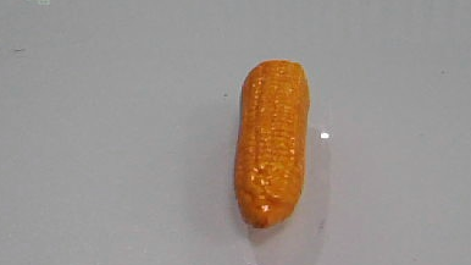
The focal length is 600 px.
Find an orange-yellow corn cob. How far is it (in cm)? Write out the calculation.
Location: (271, 143)
Edges: (237, 142), (306, 146)
Size in the image = sqrt((306 - 237)**2 + (146 - 142)**2) = 69 px
True size ~ 3.9 cm
Distance = focal length * true size / size in the image = 600 * 3.9 / 69 = 33.9 cm
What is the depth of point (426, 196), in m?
0.35
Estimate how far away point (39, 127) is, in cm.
42.1
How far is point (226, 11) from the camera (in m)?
0.55
